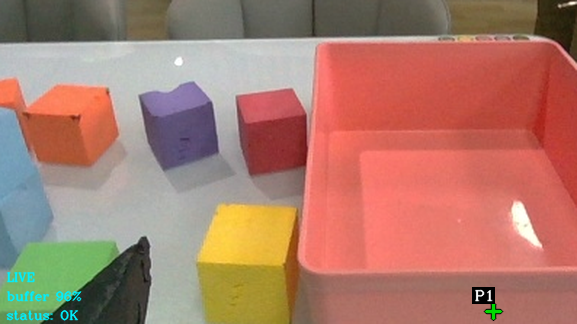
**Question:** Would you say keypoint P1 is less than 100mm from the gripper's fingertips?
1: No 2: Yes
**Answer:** 1

